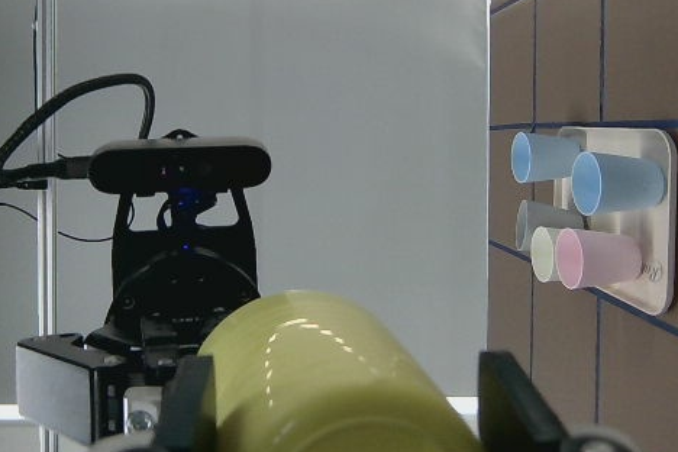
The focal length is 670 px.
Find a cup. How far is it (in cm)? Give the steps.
Location: (593, 260)
Endpoints: (599, 232), (599, 286)
Size in the image = 286 − 232 = 54 px
Physical size ≈ 6.6 cm
Distance = focal length × physical size ÷ size in the image = 670 × 6.6 ÷ 54 = 81.9 cm
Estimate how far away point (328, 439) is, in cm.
13.8
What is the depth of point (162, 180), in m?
0.321
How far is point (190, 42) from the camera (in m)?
2.391
